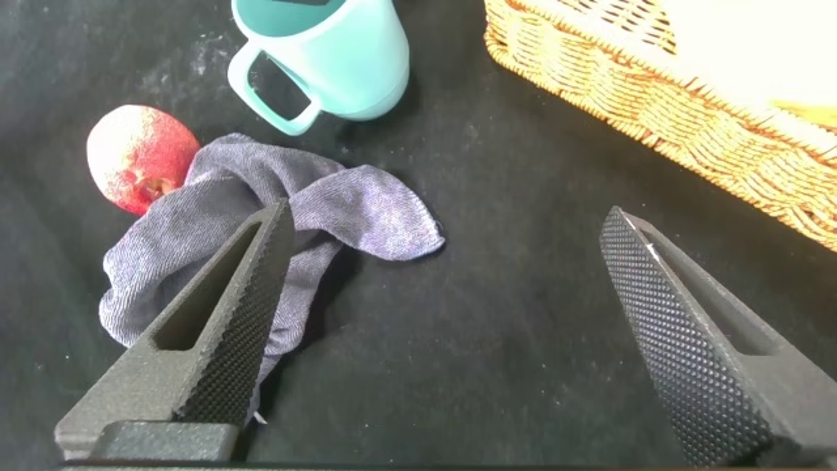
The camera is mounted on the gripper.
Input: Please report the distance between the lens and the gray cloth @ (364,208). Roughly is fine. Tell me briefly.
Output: The depth is 259 mm.
